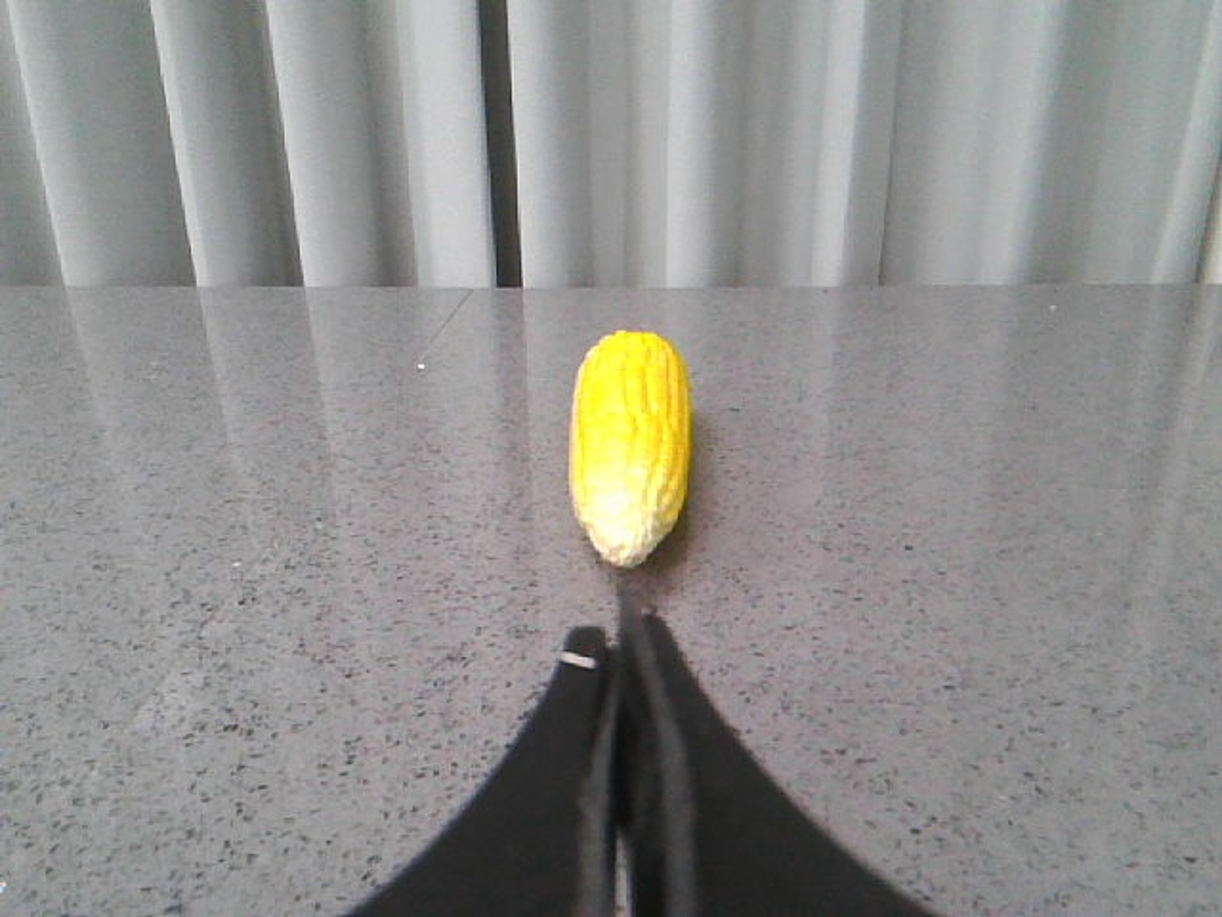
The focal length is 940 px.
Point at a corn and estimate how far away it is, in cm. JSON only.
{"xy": [631, 434], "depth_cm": 34.1}
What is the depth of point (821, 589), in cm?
31.9
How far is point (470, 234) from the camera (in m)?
0.737
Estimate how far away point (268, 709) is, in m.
0.265
